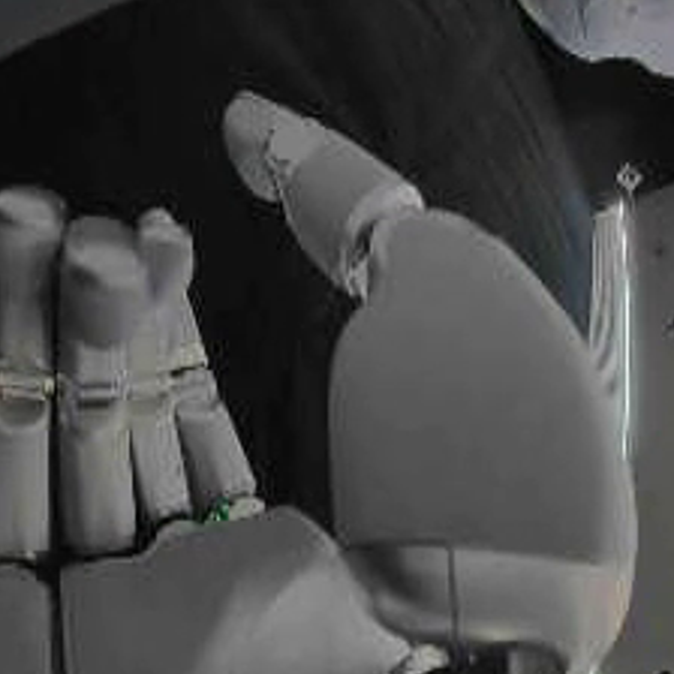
* **more distant of point <467, 79> / point <413, 58>:** Point <467, 79>
* **point <353, 97> depth value:** 0.99 m
* **measured depth of point <440, 100>:** 1.34 m
